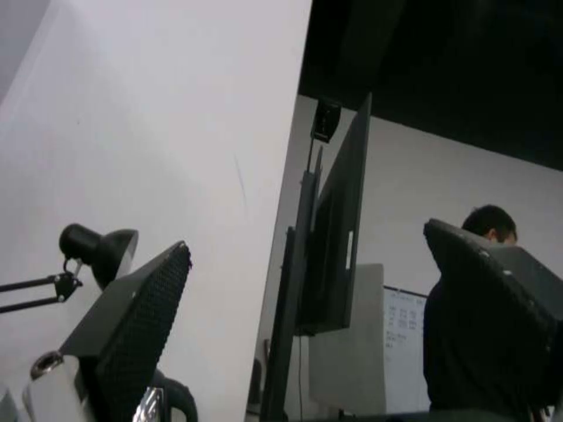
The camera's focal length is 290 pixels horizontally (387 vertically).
Q: Depth estimate for the point at (368, 195), please.
[A] 1.88 m [B] 1.22 m [C] 0.79 m [D] 2.89 m
A: D
Q: Which of the point at (48, 119) and the point at (493, 50) is at the greater distance from the camera?
[A] the point at (48, 119) [B] the point at (493, 50)
A: B
Q: Please report the distance between the lens and the point at (255, 98).
[A] 0.91 m [B] 0.42 m
A: A
Q: Identify the one closer to the camera: the point at (386, 251) or the point at (232, 163).
[A] the point at (386, 251) [B] the point at (232, 163)
A: B
Q: 3.9 m: is the point at (411, 395) farther than that from the camera?
[A] Yes [B] No
A: B
Q: So how far is the point at (386, 251) from the point at (48, 119)?
[A] 1.66 m [B] 2.63 m
A: B
